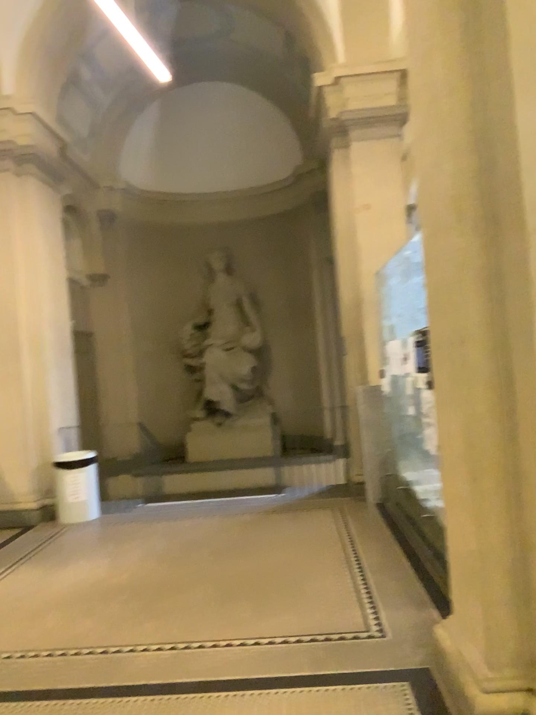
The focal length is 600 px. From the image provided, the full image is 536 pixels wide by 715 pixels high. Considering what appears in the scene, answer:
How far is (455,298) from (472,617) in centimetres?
130

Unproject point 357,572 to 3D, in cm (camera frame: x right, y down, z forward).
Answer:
(65, 160, 428)

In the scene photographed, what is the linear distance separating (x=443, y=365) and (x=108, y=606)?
2.91 meters

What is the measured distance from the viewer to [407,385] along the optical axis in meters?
4.11

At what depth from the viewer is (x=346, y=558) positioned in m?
4.59

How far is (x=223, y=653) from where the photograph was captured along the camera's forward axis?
327 cm

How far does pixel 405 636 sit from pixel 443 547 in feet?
3.35

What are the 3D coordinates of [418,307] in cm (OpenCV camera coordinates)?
(73, -21, 288)

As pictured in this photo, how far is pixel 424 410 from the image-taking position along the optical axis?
389 cm

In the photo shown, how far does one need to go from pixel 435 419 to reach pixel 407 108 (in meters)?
1.38

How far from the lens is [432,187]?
97.7 inches

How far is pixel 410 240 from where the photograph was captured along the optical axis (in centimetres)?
283

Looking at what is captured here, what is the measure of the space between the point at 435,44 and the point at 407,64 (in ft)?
0.53

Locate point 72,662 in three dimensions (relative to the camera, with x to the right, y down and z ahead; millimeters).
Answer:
(-1072, 1724, 3293)

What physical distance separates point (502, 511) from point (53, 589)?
3.43m

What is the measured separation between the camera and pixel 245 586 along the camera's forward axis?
4188 mm

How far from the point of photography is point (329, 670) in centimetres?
301

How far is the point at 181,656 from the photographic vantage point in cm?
328
